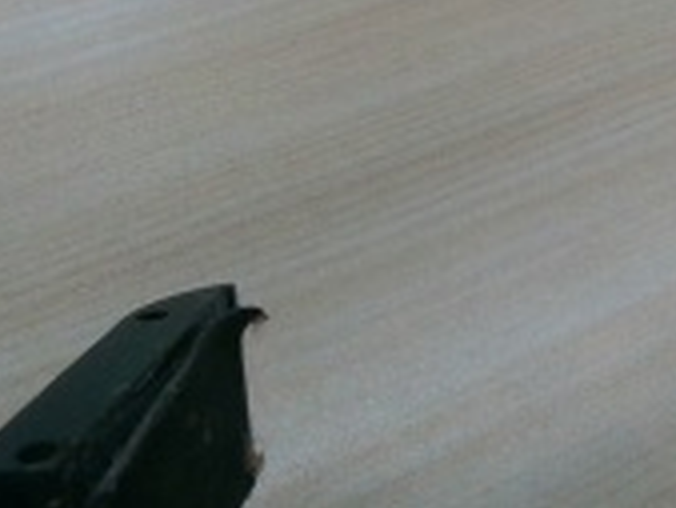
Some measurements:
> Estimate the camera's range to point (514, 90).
Around 16.2 cm.
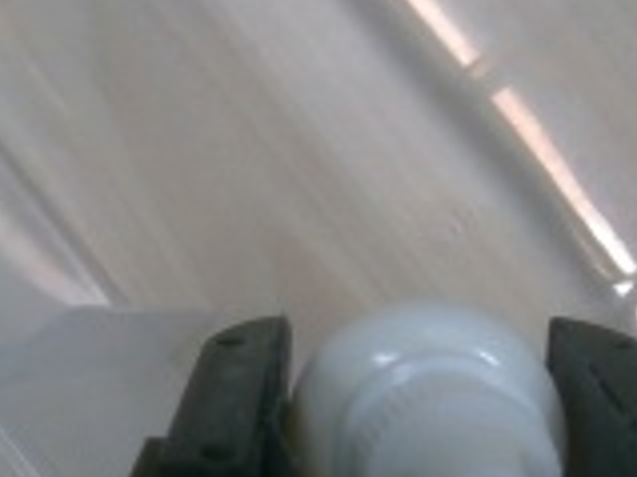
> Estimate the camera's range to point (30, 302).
Around 20.8 cm.
